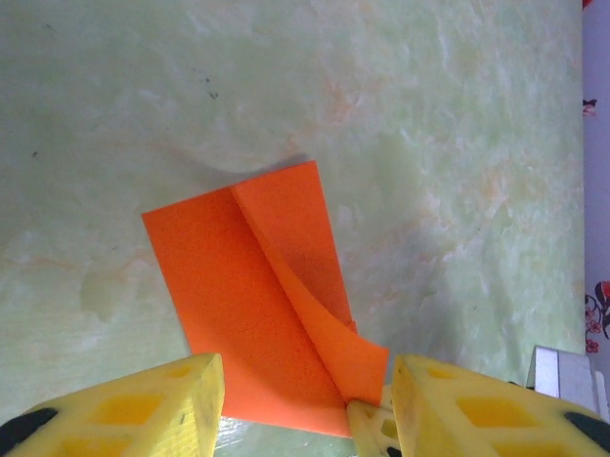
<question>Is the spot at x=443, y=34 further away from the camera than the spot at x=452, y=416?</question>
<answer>Yes.</answer>
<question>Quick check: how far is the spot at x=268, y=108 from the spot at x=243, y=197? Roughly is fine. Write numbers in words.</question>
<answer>Five centimetres.</answer>
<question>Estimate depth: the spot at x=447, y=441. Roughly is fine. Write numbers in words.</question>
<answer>Six centimetres.</answer>
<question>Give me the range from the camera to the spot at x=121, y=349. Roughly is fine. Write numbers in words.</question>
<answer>Fifteen centimetres.</answer>
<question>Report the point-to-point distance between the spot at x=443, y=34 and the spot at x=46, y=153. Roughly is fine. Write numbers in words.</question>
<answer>Thirty-one centimetres.</answer>
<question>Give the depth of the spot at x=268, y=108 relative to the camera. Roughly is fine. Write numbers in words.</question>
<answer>Twenty centimetres.</answer>
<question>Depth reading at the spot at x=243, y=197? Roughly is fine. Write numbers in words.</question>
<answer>Nineteen centimetres.</answer>
